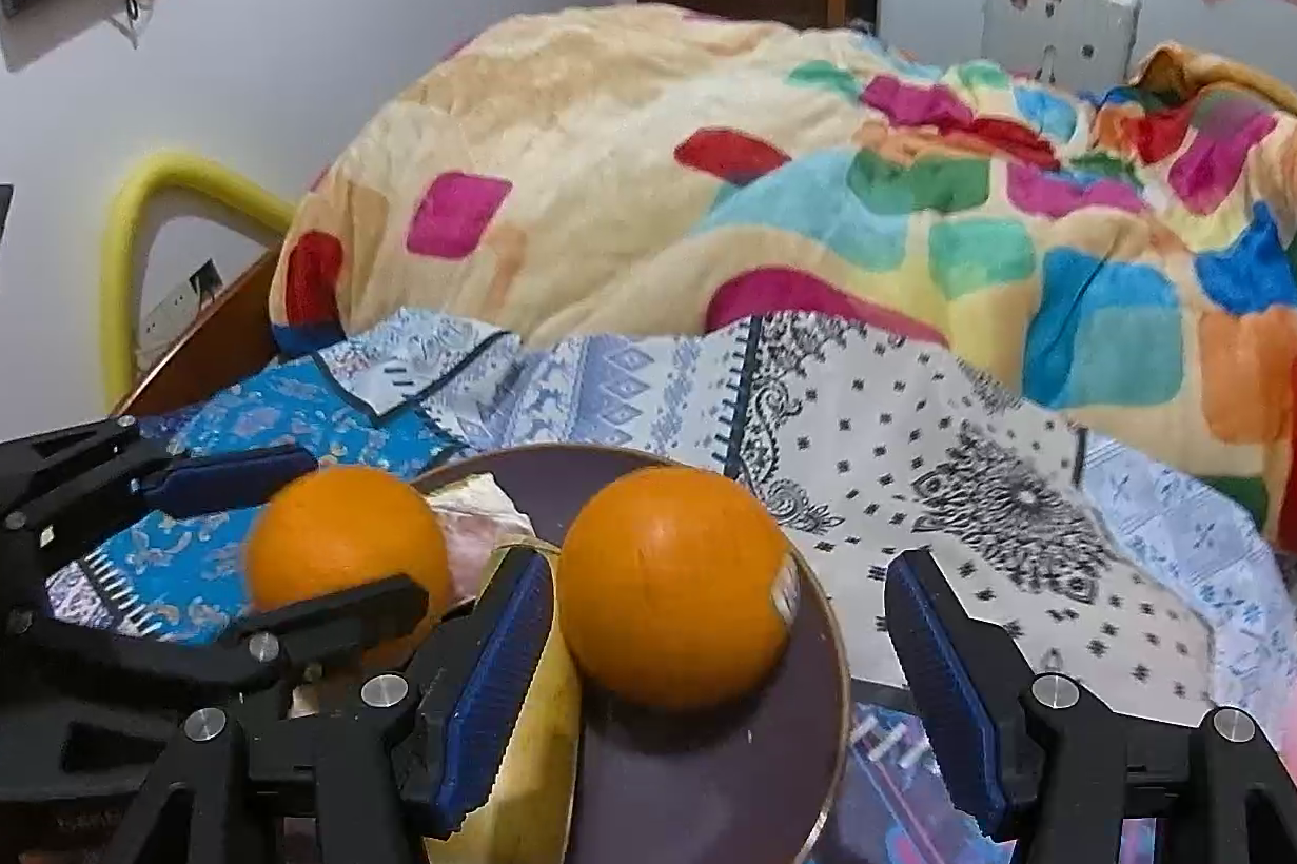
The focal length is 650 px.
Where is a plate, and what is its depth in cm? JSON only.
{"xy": [694, 826], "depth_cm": 15.0}
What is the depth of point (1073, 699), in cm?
6.9
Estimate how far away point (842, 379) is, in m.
0.324
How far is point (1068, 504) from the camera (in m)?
0.247
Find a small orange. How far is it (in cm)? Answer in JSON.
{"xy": [678, 573], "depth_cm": 15.7}
